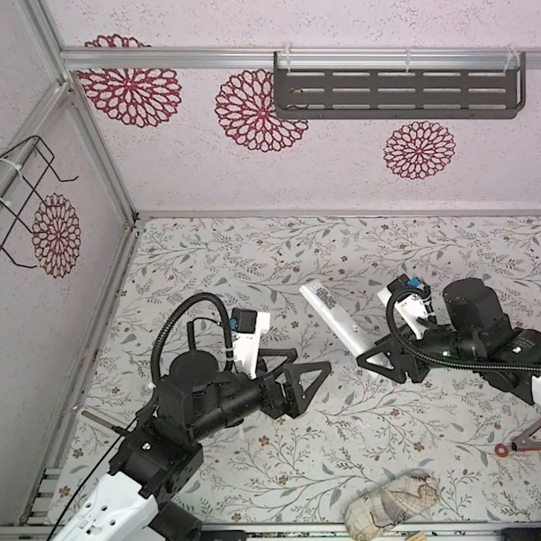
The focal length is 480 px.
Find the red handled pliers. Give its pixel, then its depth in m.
(523, 442), 0.855 m
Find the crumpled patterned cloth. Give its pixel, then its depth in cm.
(403, 496), 77.8 cm
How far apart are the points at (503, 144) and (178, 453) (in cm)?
95.3
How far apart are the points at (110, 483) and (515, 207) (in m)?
1.109
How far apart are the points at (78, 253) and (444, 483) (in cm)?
87.4
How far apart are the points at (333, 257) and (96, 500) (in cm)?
73.8
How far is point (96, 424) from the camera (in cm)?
87.7
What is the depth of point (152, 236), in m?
1.193
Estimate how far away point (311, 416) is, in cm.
90.4
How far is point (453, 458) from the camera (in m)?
0.852
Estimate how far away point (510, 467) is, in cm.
84.3
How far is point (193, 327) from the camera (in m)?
0.682
